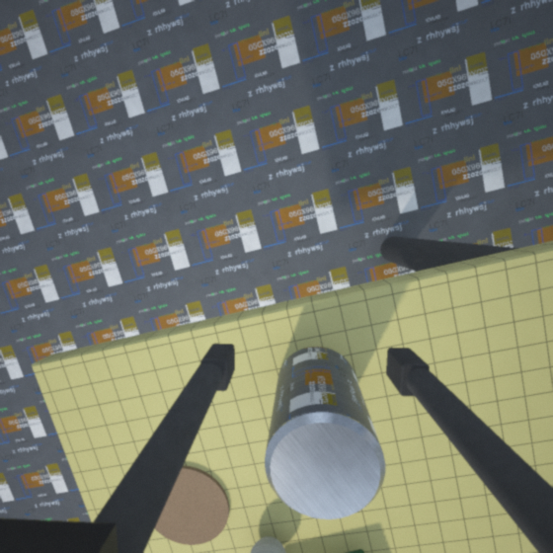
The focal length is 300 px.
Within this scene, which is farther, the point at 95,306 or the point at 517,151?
the point at 95,306

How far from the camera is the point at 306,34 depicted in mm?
985

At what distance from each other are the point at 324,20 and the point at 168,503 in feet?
4.209

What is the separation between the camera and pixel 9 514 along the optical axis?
1410mm

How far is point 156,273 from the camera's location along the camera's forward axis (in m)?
1.160

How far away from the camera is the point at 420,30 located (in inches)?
37.64

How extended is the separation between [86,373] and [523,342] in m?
0.420

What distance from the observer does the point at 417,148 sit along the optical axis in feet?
3.318

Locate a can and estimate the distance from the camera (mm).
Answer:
(322, 437), 179 mm

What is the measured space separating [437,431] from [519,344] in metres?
0.109

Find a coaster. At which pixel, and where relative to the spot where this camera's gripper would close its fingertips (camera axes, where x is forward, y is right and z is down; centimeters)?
(194, 509), offset (19.9, -10.1, 21.4)

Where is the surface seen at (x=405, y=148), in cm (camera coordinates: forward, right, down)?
(101.5, 43.4, -43.0)

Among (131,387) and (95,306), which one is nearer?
(131,387)

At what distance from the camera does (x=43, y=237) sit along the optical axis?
1176 millimetres

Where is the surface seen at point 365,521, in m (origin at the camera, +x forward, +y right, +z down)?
(0.310, 0.092, 0.252)

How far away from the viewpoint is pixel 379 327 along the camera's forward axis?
277mm

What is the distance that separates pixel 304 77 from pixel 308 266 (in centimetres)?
63.5

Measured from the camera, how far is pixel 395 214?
3.448 ft
